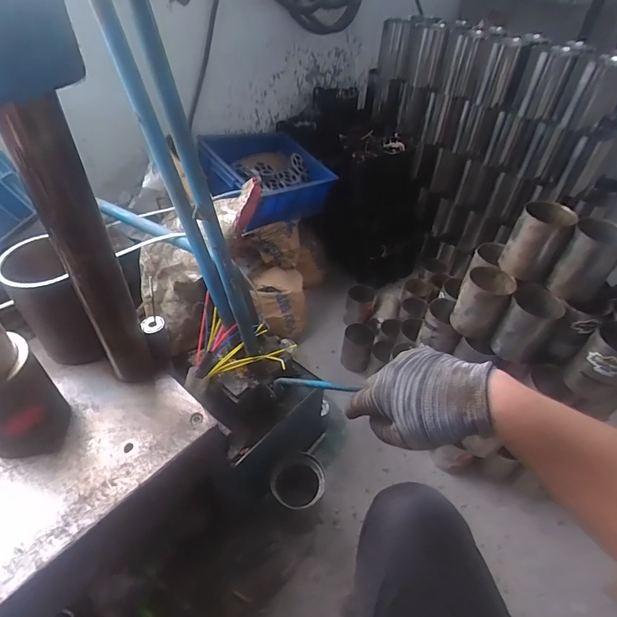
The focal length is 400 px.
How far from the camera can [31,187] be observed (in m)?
0.430

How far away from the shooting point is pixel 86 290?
1.765 feet

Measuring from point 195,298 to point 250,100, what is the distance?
826mm

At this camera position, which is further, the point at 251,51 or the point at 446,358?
the point at 251,51

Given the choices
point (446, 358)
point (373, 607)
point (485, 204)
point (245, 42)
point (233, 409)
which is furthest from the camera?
point (485, 204)

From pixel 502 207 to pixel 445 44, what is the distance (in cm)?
54.3

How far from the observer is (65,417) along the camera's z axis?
2.011ft

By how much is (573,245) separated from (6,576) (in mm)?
961

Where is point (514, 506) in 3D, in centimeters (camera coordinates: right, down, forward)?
(47.3, 45.5, 91.6)

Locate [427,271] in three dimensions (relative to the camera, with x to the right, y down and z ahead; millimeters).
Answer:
(447, -137, 1496)

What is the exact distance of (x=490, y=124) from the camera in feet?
4.216

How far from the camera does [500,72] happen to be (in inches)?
47.12

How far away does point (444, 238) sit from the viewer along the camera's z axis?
1533 mm

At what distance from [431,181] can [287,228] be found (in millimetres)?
592

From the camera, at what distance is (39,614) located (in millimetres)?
620

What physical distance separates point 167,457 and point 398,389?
38.5cm

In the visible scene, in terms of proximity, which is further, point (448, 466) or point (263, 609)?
point (448, 466)

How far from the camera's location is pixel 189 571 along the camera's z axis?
0.817 metres

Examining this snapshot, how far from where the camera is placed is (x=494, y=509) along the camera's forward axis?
0.936 metres

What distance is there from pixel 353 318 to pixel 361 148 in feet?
1.942

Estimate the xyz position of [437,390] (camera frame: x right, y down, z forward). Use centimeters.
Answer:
(11.8, 7.5, 36.3)

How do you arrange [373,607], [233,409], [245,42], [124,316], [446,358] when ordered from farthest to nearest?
[245,42] > [233,409] > [124,316] > [373,607] > [446,358]

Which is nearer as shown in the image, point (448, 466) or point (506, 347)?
point (506, 347)
